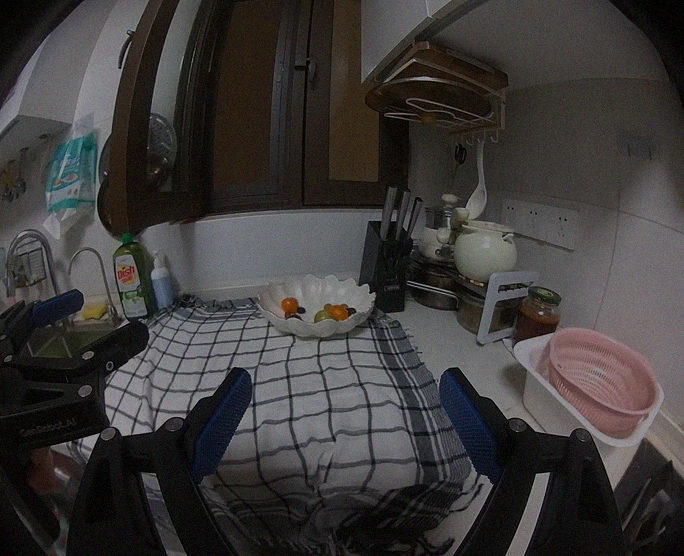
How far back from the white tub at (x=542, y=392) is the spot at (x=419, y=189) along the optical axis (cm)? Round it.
50 cm
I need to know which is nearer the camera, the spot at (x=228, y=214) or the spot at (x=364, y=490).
The spot at (x=364, y=490)
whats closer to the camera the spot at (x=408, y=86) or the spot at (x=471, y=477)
The spot at (x=471, y=477)
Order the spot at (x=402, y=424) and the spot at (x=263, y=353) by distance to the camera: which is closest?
The spot at (x=402, y=424)
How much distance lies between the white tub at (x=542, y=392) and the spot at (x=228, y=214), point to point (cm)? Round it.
88 cm
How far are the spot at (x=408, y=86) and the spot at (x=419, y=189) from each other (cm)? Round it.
40 cm
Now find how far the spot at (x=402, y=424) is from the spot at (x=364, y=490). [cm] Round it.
12 cm
